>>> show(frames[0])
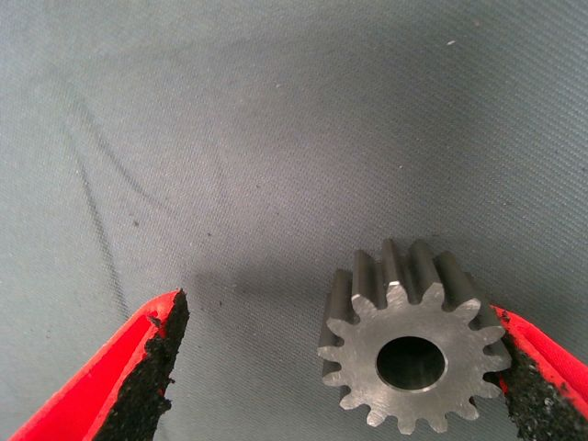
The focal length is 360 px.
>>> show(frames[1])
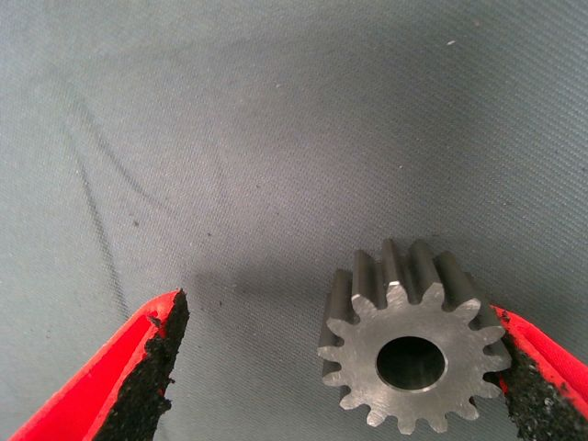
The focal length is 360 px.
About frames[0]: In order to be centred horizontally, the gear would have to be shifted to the left.
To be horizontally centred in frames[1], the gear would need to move left.
